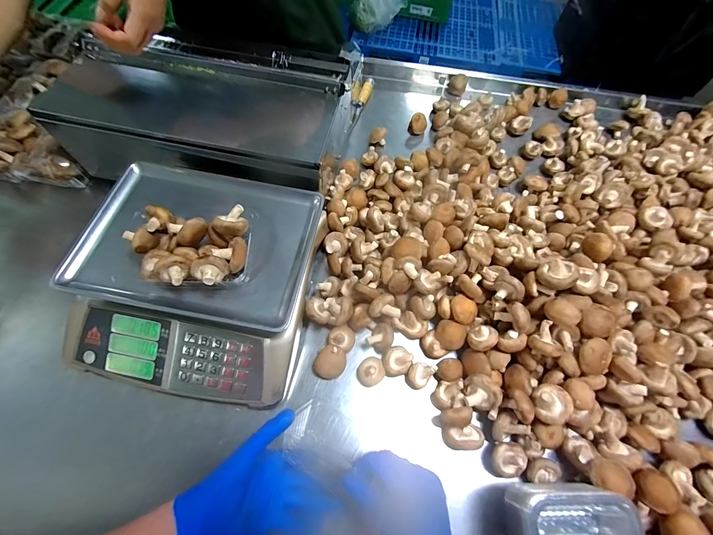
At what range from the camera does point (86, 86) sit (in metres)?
0.63

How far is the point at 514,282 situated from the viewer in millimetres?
477

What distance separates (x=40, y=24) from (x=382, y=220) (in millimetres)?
1193

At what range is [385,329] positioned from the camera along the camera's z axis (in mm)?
508

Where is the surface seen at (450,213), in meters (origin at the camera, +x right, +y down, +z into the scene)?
(0.180, -0.103, 0.597)

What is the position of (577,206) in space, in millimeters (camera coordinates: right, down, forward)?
(460, -127, 645)

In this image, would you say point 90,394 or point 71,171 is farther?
point 71,171

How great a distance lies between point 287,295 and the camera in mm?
449

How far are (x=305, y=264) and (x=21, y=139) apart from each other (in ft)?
2.50

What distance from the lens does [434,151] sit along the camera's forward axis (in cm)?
71.7

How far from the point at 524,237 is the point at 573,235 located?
0.459ft

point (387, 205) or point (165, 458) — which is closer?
point (165, 458)

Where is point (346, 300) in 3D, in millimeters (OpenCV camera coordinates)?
(-17, 56, 524)

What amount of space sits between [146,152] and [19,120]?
1.270 ft

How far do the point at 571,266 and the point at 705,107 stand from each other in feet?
3.01

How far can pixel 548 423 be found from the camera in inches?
16.87

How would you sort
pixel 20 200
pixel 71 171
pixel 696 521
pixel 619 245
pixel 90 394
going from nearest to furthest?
pixel 696 521, pixel 90 394, pixel 619 245, pixel 71 171, pixel 20 200

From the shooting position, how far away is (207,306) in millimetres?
453

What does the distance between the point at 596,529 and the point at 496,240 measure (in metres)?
0.41

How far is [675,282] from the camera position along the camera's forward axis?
539 millimetres

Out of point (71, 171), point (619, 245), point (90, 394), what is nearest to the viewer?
point (90, 394)

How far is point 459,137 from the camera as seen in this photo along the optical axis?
2.487 feet
